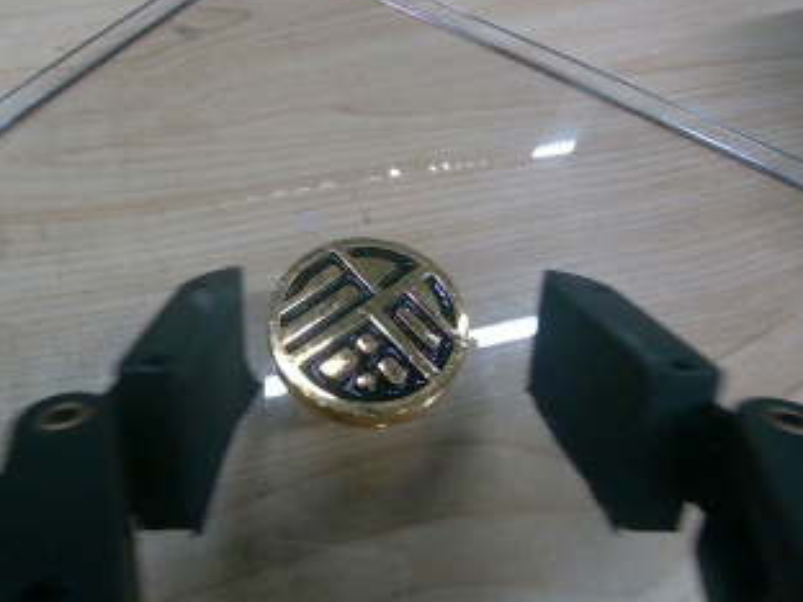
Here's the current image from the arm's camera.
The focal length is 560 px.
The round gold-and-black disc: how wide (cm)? 3.1 cm or so.
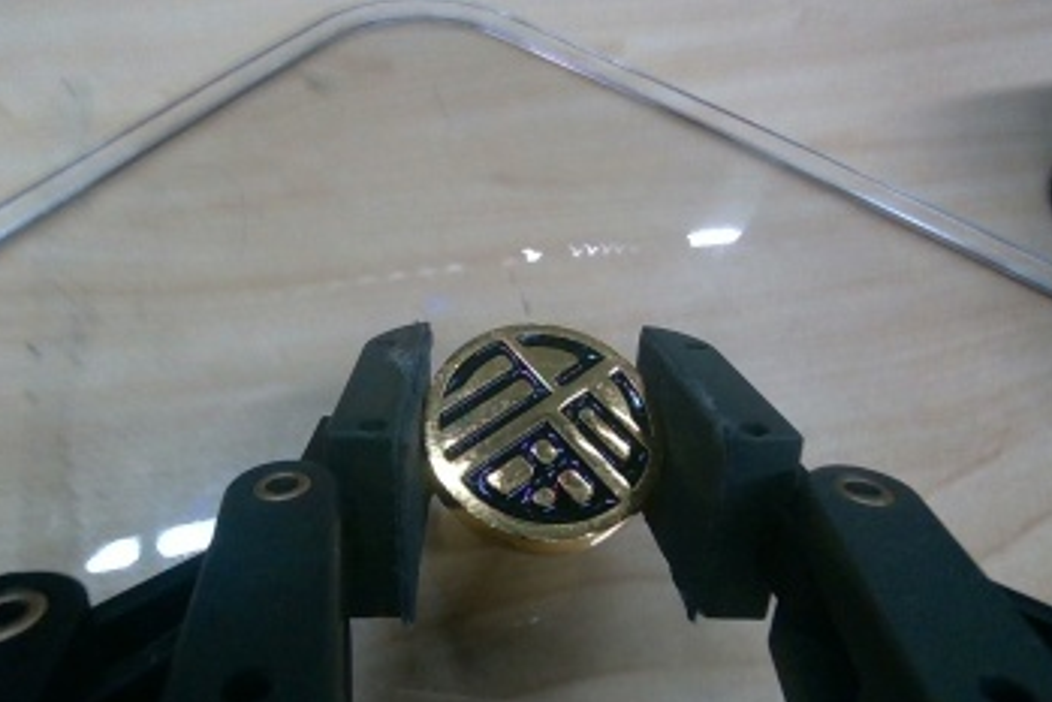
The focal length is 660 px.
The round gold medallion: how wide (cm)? 2.8 cm or so.
